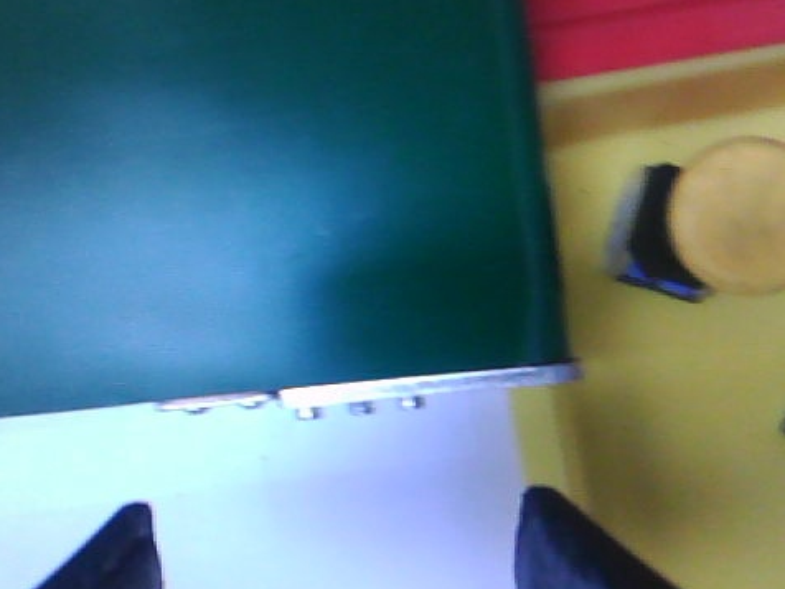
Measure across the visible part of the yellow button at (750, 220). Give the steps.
Actual size ≈ 3.8 cm
Opposite edges: (750, 137), (750, 292)
Size in pixels = 292 − 137 = 155 px
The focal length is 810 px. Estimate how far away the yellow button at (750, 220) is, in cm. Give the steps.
Distance = focal length × actual size ÷ size in pixels = 810 × 3.8 ÷ 155 = 19.9 cm
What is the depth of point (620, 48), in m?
0.246
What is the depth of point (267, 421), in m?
0.290
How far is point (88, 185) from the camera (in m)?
0.215
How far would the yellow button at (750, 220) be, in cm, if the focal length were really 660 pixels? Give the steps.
Distance = focal length × actual size ÷ size in pixels = 660 × 3.8 ÷ 155 = 16.2 cm
